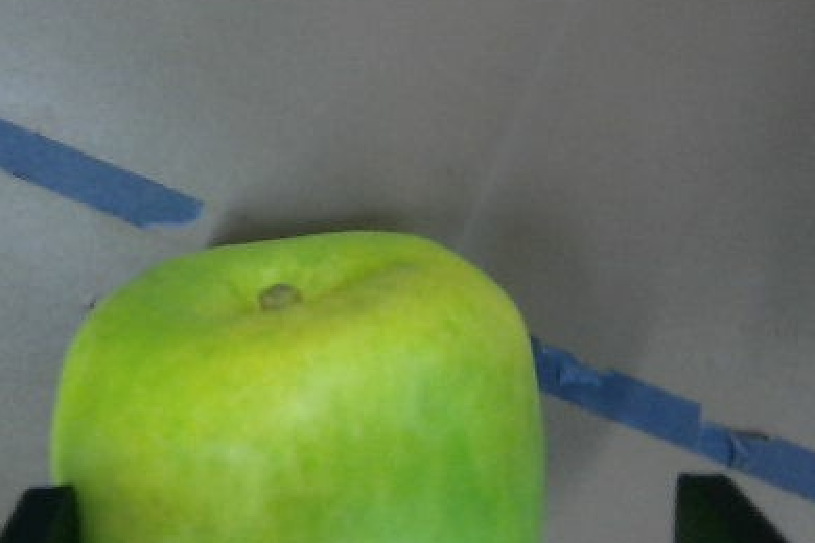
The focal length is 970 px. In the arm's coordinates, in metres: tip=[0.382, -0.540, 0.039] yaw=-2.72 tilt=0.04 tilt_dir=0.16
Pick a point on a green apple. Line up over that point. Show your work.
Green apple: pixel (299, 433)
Where the gripper would land: (373, 504)
Error right in the image ≈ -0.011 m
Error up in the image ≈ 0.021 m
Image right, in the arm's axes = (cos(yaw), sin(yaw)) = (cos(-2.72), sin(-2.72)) = (-0.912, -0.409)
Image up, in the arm's axes = (-sin(yaw), cos(yaw)) = (0.409, -0.912)
Move = error right * image right + error up * image up = -0.011 * (-0.912, -0.409) + 0.021 * (0.409, -0.912) = (0.019, -0.015) m
Target = tip + move = (0.382, -0.540) + (0.019, -0.015) = (0.401, -0.555) m
Length of the move = sqrt(0.019^2 + (-0.015)^2) = 0.024 m
Lined up before the move (within 0.02 m)? 0.024 >= 0.02, so no
